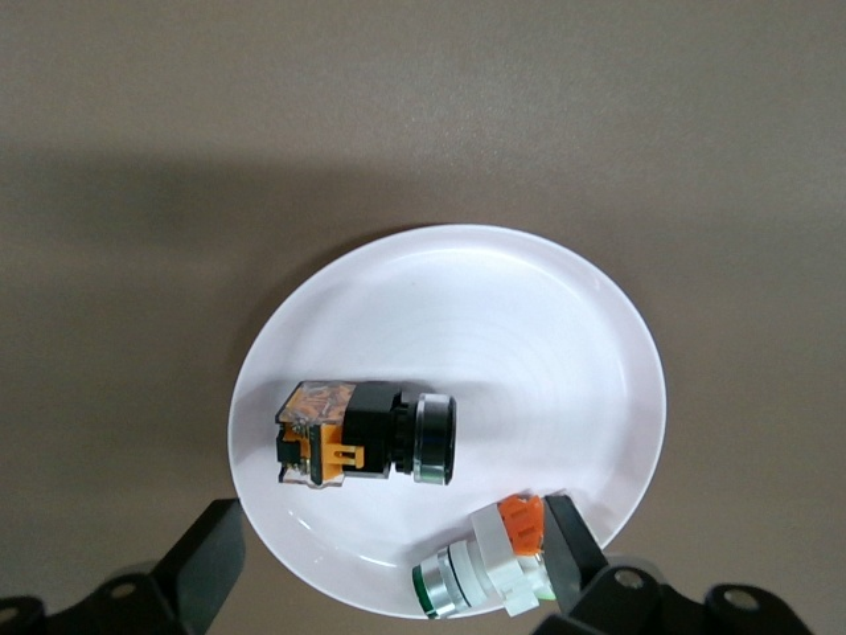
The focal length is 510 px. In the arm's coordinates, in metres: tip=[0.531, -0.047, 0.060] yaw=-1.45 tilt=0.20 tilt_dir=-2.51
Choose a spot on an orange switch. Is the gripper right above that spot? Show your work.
Orange switch: pixel (364, 434)
Going straight down, the gripper lands at: (389, 461)
Gap right in the picture ~ -0.009 m
Gap up in the picture ~ 0.011 m
Picture right, in the arm's axes = (cos(yaw), sin(yaw)) = (cos(-1.45), sin(-1.45)) = (0.121, -0.993)
Picture up, in the arm's axes = (-sin(yaw), cos(yaw)) = (0.993, 0.121)
Move = gap right * picture right + gap up * picture up = -0.009 * (0.121, -0.993) + 0.011 * (0.993, 0.121) = (0.010, 0.010) m
New position = tip + move = (0.531, -0.047) + (0.010, 0.010) = (0.541, -0.037) m
Length of the move = sqrt(0.010**2 + 0.010**2) = 0.014 m
Lined up (within 0.02 m)? 0.014 < 0.02, so yes
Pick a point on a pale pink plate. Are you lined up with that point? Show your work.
Pale pink plate: pixel (529, 344)
Going straight down, the gripper lands at: (389, 461)
Gap right in the picture ~ 0.063 m
Gap up in the picture ~ 0.030 m
Picture right, in the arm's axes = (cos(yaw), sin(yaw)) = (cos(-1.45), sin(-1.45)) = (0.121, -0.993)
Picture up, in the arm's axes = (-sin(yaw), cos(yaw)) = (0.993, 0.121)
Move = gap right * picture right + gap up * picture up = 0.063 * (0.121, -0.993) + 0.030 * (0.993, 0.121) = (0.037, -0.059) m
New position = tip + move = (0.531, -0.047) + (0.037, -0.059) = (0.568, -0.106) m
Length of the move = sqrt(0.037**2 + (-0.059)**2) = 0.070 m
Lined up (within 0.02 m)? 0.070 >= 0.02, so no
